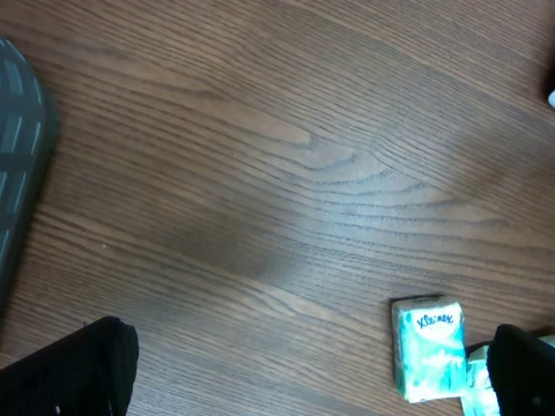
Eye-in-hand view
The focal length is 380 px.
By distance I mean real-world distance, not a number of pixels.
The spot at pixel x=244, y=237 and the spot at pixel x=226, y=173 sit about 5.1cm from each other.
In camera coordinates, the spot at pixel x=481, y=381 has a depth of 29.0cm.
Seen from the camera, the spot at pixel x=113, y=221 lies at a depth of 28.8cm.
